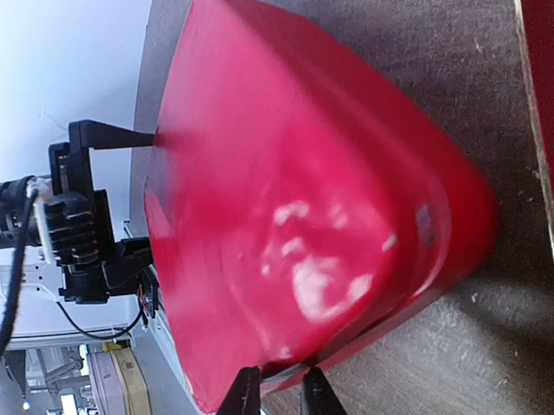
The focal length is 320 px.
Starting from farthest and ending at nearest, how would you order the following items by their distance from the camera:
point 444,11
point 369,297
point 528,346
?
point 444,11 > point 528,346 > point 369,297

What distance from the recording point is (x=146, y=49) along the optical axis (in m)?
0.542

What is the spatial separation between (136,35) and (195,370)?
695 mm

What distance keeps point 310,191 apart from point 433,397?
0.111m

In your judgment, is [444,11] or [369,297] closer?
[369,297]

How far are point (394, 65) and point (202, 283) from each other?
130 millimetres

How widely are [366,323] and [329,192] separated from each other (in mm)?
32

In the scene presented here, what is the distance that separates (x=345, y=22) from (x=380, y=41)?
0.029 meters

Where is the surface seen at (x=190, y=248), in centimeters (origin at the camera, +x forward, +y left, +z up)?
(15.2, 4.2, -2.0)

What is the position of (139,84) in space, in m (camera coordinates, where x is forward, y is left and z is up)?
(0.581, 0.281, 0.252)

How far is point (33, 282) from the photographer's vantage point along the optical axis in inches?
15.36

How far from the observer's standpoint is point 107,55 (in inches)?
22.52

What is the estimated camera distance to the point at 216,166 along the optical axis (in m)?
0.123

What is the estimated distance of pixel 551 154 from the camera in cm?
6.1

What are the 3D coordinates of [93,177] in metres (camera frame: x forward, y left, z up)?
(0.621, 0.400, 0.065)

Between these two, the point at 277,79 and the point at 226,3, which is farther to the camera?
the point at 226,3

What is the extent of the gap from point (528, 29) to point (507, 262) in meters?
0.076

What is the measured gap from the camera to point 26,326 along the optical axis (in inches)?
22.80

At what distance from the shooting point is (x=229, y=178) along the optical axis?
0.371 feet

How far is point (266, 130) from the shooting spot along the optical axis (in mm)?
92

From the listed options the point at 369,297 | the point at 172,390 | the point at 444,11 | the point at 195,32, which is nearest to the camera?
the point at 369,297

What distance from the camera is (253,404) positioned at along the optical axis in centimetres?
7.3

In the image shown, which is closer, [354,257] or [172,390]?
[354,257]
